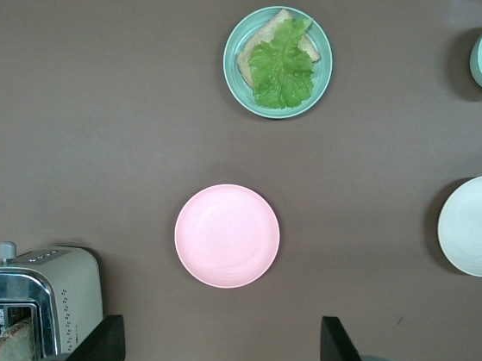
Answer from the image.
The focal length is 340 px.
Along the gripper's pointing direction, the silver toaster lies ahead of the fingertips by 31.5 cm.
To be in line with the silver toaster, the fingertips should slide 29.2 cm to the left.
